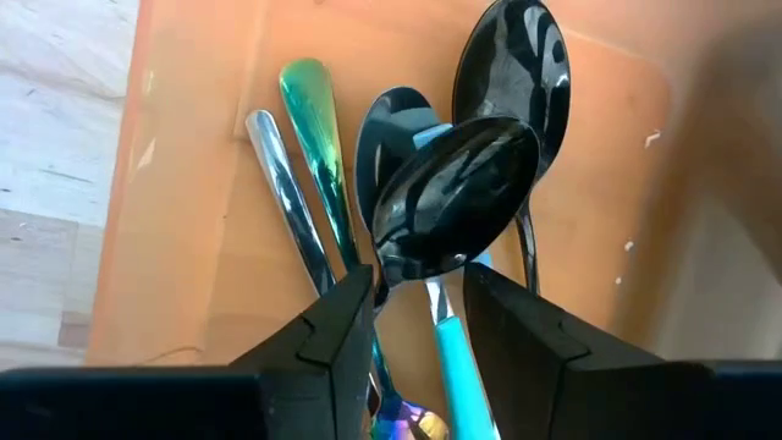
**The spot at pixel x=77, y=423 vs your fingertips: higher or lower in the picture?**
lower

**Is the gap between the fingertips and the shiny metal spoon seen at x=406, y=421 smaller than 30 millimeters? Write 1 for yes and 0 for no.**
0

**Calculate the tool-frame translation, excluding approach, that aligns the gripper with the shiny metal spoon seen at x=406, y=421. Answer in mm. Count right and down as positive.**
[-3, +72]

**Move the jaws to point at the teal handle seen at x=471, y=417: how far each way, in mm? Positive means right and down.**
[+22, +71]

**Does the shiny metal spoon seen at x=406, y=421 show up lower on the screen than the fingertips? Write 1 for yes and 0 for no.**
1

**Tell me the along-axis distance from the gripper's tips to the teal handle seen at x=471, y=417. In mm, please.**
22

